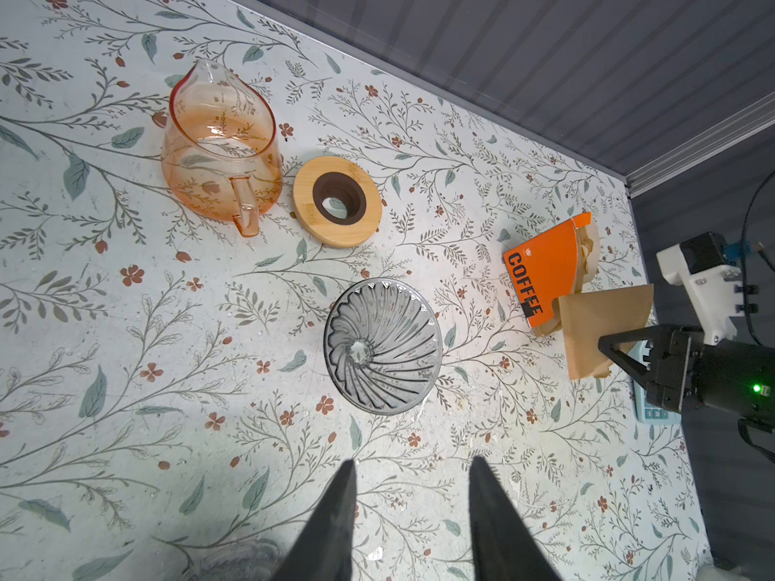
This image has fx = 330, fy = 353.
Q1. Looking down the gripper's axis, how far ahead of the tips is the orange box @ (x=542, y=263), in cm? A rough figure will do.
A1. 35

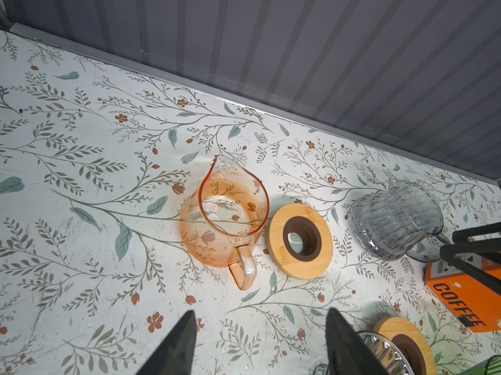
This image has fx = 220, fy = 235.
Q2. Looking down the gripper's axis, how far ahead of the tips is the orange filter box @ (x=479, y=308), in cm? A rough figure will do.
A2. 17

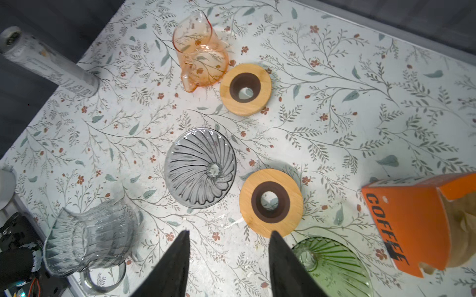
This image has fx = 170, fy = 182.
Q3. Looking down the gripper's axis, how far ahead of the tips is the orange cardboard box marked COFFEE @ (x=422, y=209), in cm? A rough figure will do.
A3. 7

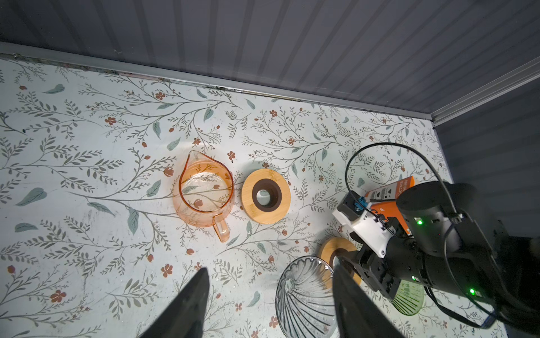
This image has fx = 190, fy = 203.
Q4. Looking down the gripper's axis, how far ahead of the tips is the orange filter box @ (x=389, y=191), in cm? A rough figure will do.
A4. 28

